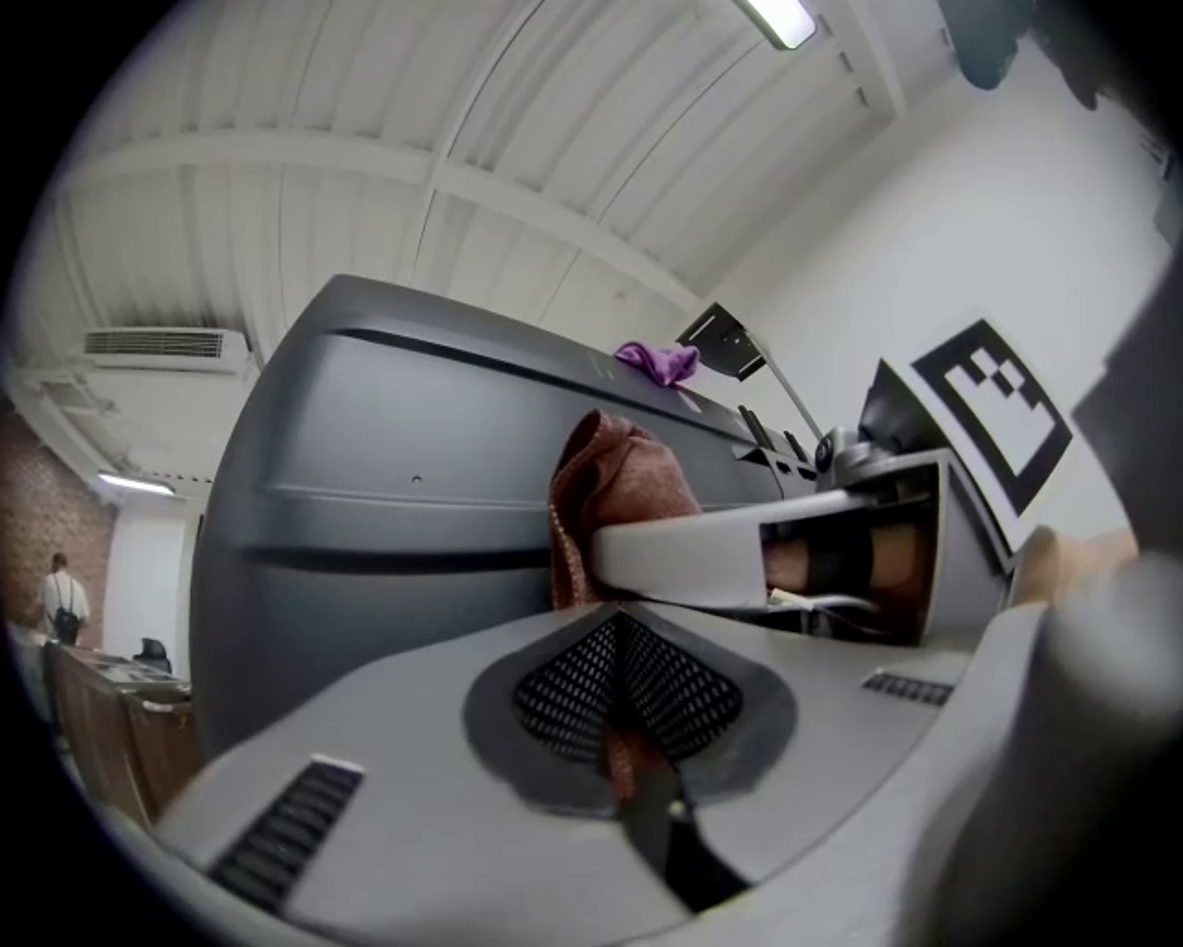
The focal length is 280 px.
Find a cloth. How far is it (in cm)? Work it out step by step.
Pixel: (610, 491)
Opposite edges: (550, 548), (663, 444)
Size in the image = √((663 − 550)² + (548 − 444)²) = 154 px
Physical size ≈ 7.2 cm
Depth = focal length × physical size / size in the image = 280 × 7.2 / 154 = 13.1 cm
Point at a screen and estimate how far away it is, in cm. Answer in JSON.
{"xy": [372, 502], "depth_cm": 10.6}
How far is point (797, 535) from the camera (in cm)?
7.3
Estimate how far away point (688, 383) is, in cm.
150.5
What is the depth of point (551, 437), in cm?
19.1
